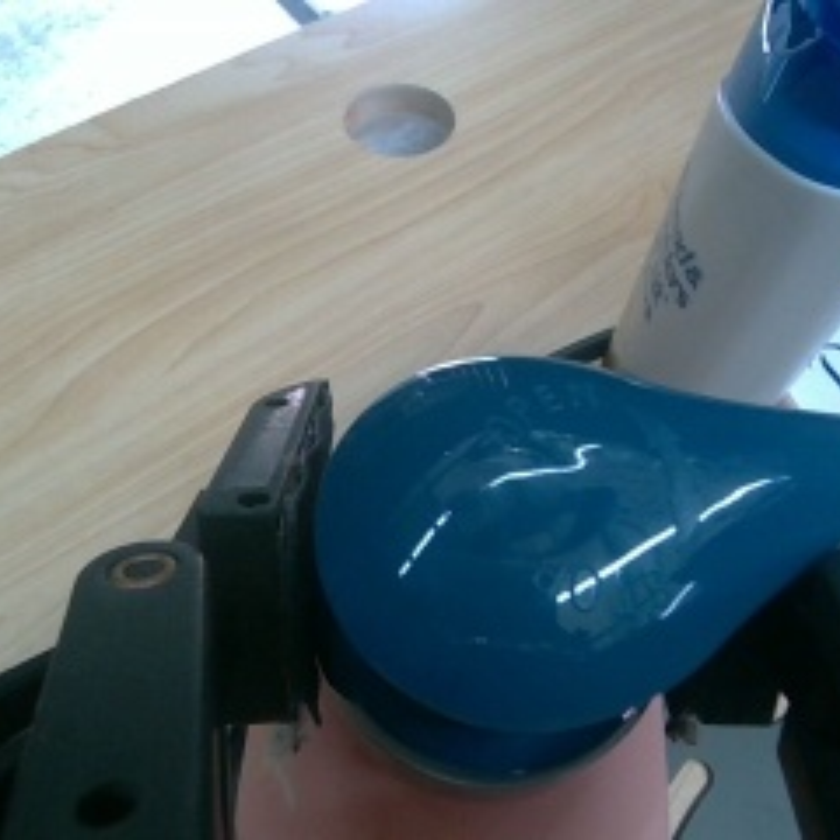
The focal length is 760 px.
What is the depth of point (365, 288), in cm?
29.1
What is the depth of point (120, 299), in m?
0.288
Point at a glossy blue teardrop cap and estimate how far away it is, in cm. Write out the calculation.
Position in the image: (568, 516)
Edges: (320, 506), (767, 595)
Apparent span = √((767 - 320)² + (595 - 506)²) = 456 px
Real span ≈ 4.5 cm
Depth = focal length · real span / apparent span = 760 · 4.5 / 456 = 7.5 cm
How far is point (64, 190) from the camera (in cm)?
31.7
